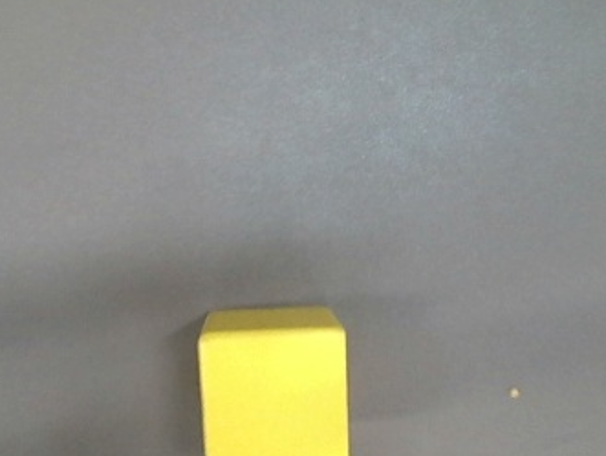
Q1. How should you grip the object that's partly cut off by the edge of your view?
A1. Center it in view first, then close your gripper evenly on two opposite flat sides.

Q2. how far away is the yellow block seen at <271, 390> from the camera in this shot
Answer in meters.
A2. It's 0.240 m away.

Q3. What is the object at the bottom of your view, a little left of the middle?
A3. A yellow block

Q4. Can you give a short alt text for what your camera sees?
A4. Yellow block on a plain grey surface

Q5. Distance of pixel <96, 13> from the lens in meters?
A5. I'd estimate 0.269 m.

Q6. How far off is pixel <41, 90> from pixel <546, 17> in meters?
A6. Close to 0.192 m.

Q7. Distance of the yellow block seen at <271, 390> relative to pixel <590, 217> in meters?
A7. Estimated: 0.145 m.

